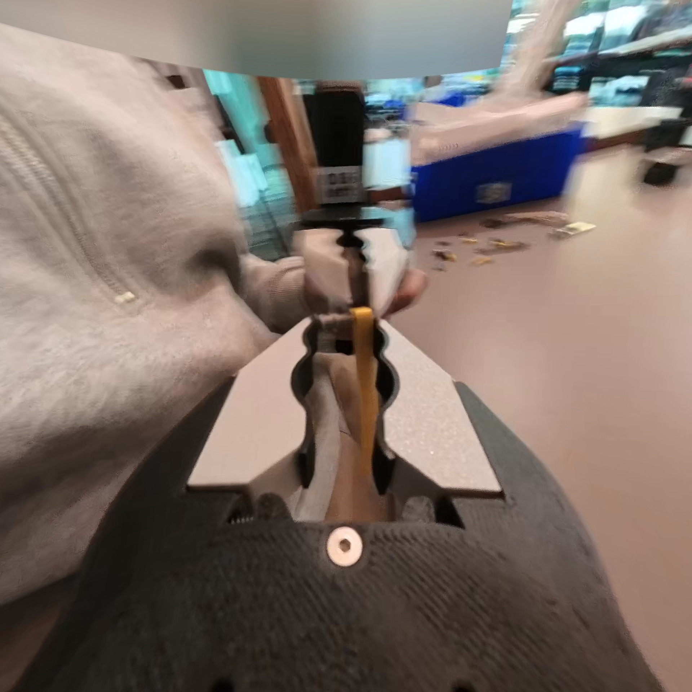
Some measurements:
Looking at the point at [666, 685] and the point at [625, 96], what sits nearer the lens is the point at [666, 685].
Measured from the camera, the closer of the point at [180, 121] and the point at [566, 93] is the point at [180, 121].
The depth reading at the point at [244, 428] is 8 centimeters.
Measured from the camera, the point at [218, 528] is 6 centimeters away.
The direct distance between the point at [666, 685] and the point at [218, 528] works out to 20 centimeters.
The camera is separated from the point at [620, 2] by 276 centimeters.
